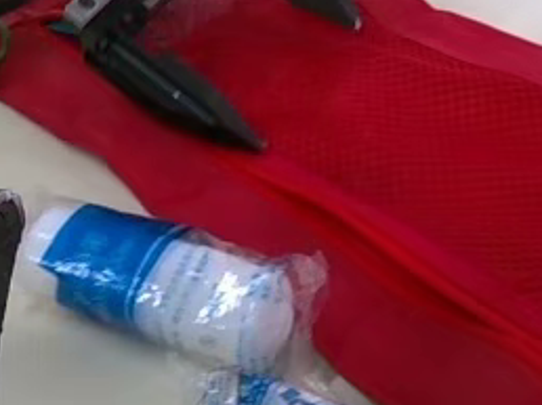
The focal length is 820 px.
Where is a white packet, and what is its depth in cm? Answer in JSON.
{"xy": [215, 303], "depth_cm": 23.0}
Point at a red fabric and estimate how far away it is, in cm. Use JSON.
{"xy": [433, 141], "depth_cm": 29.6}
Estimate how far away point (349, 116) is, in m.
0.309
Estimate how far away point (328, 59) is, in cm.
33.4
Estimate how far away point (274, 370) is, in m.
0.229
